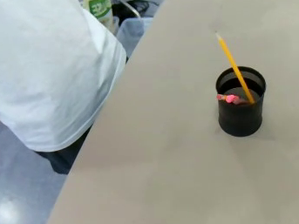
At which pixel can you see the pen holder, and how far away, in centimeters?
[240,101], 48.4 centimeters

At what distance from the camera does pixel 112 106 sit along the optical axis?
0.668 metres

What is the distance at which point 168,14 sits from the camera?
79.7 centimetres

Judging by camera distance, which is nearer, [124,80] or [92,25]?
[124,80]

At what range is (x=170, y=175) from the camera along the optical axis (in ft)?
1.799

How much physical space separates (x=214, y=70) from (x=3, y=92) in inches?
18.15

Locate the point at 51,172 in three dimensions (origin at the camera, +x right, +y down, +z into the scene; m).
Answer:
(-0.567, 0.333, 1.741)

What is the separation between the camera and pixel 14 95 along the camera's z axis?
2.170 feet

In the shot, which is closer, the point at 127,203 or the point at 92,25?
the point at 127,203

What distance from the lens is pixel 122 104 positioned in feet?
2.177

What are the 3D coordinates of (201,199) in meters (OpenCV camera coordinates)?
(0.086, 0.145, 0.510)

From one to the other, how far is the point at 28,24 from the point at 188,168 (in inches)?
16.89

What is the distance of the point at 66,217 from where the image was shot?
55.1 centimetres

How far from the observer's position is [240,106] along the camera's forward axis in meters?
0.482

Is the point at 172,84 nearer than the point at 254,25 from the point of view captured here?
Yes

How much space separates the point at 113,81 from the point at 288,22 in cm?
47.1

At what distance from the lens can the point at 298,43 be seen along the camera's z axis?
2.146ft

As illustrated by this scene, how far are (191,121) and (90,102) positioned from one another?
0.983 feet
